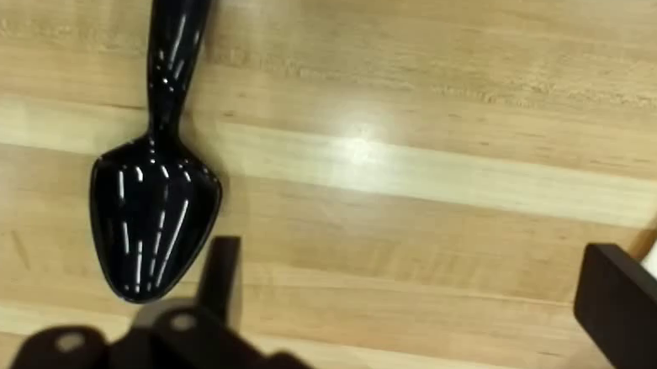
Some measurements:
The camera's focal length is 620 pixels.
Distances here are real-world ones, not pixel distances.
pixel (578,183) / pixel (644,13) distance = 7.8 cm
pixel (644,13)/pixel (125,304) farther from lens = Pixel (125,304)
distance pixel (113,56) to pixel (276,75) = 6.9 cm
pixel (276,75) distance from viewpoint = 25.9 cm
camera depth of pixel (509,123) = 26.9 cm
camera-to-pixel (140,368) distance = 10.6 cm
camera depth of pixel (113,56) = 25.6 cm
